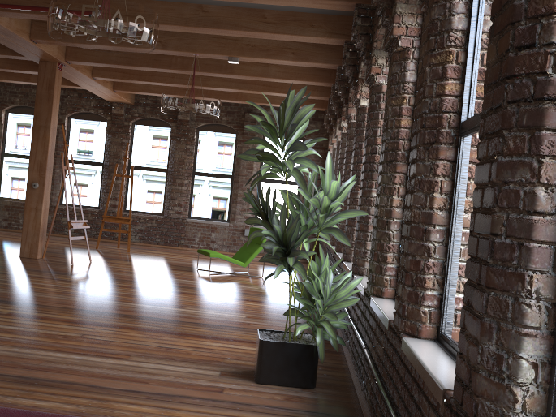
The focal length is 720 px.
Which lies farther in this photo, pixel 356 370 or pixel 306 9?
pixel 306 9

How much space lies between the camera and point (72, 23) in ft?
15.9

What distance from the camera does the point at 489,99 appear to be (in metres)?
2.29

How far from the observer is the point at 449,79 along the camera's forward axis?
136 inches

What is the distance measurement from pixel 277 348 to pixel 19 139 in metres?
12.8

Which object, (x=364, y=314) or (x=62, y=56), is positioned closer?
(x=364, y=314)

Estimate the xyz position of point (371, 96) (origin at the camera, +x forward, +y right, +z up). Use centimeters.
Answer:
(652, 84, 101)

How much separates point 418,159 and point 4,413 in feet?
7.53

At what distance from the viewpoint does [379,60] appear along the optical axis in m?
6.37

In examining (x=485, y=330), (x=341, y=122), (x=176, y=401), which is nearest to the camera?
(x=485, y=330)

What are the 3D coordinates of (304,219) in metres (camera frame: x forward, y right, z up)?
(5.36, 0.20, -0.08)

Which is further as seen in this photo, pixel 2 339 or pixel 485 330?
pixel 2 339

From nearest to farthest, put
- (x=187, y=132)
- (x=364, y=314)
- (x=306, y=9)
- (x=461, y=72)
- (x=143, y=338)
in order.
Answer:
1. (x=461, y=72)
2. (x=364, y=314)
3. (x=143, y=338)
4. (x=306, y=9)
5. (x=187, y=132)

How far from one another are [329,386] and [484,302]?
10.5 ft

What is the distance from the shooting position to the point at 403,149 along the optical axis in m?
4.92

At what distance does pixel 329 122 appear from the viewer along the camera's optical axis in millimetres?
13844

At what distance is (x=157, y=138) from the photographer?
1601cm

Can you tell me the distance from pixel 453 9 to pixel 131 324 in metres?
4.34

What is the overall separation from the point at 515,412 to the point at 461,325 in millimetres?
406

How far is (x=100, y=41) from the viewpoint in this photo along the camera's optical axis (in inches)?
221

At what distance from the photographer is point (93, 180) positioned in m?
16.0

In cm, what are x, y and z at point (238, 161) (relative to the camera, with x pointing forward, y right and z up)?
(1583, -88, 105)

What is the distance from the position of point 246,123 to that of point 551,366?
1384cm
